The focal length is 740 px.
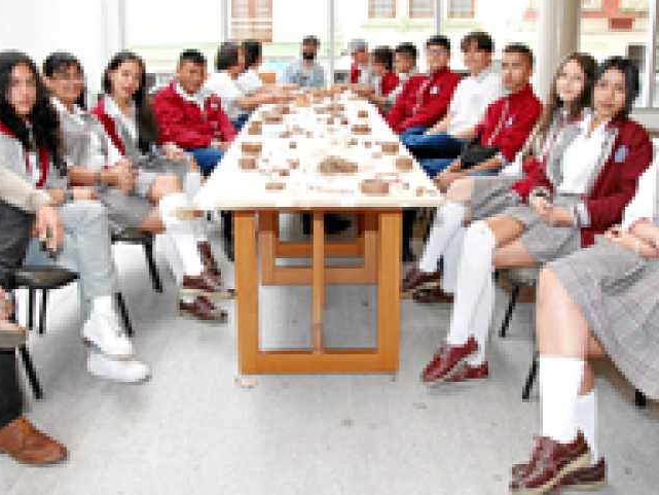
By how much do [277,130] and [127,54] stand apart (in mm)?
854

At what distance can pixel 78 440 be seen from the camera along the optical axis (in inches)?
81.4

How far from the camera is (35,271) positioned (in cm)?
224

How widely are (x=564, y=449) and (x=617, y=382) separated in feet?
2.66

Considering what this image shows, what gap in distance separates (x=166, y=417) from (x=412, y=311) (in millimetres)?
1284

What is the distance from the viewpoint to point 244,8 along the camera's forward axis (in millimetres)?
9069

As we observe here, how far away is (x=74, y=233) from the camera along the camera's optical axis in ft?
8.02

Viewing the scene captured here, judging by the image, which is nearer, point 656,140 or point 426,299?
point 426,299

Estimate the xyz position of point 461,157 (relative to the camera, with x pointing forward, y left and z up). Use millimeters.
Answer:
(3629, -642, 437)

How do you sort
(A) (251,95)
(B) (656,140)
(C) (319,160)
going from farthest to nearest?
(B) (656,140), (A) (251,95), (C) (319,160)

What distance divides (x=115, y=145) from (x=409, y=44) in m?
4.02

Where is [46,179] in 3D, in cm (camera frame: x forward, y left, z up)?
(261, 100, 24)

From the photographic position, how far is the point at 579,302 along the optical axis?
5.56 feet

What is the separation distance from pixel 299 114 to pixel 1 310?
2.91 metres

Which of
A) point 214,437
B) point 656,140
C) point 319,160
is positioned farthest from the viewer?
point 656,140

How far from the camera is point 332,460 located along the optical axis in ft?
6.46

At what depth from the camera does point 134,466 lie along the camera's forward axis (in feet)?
6.33

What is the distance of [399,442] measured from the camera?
2068mm

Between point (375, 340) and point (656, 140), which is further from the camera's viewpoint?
point (656, 140)

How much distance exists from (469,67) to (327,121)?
0.97 m

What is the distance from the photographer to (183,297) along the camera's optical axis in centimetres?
303

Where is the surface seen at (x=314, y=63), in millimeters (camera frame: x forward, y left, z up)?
(7672, 161, 1907)

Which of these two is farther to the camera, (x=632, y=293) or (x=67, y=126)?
(x=67, y=126)
